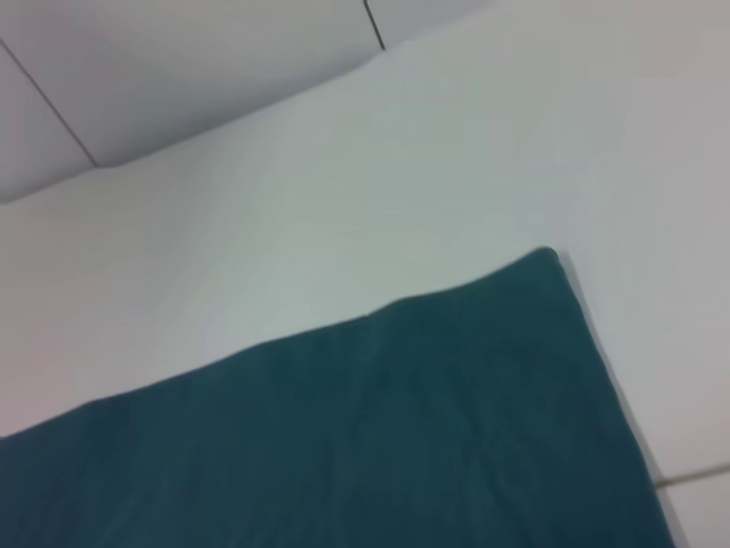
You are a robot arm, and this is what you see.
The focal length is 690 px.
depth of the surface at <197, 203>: 706 millimetres
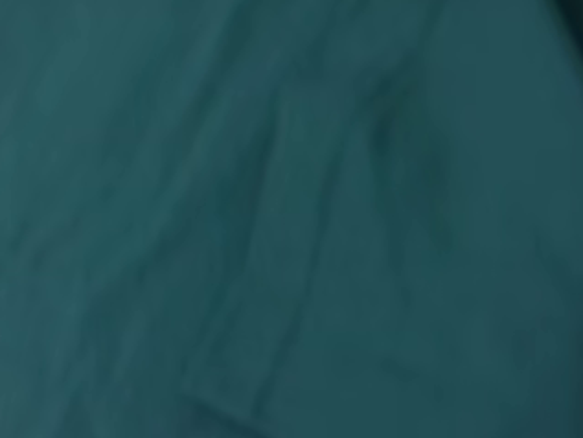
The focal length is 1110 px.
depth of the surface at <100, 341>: 276 millimetres
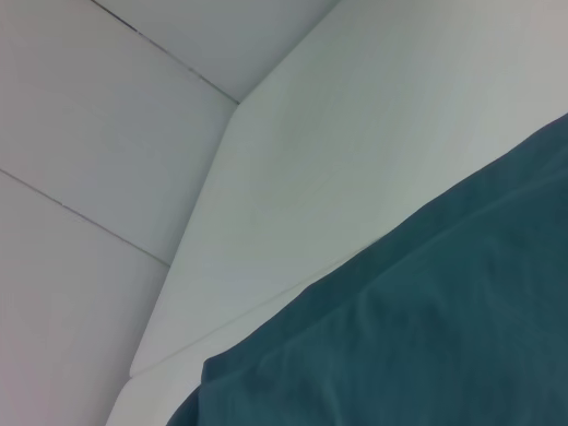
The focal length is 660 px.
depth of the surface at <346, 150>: 725 millimetres
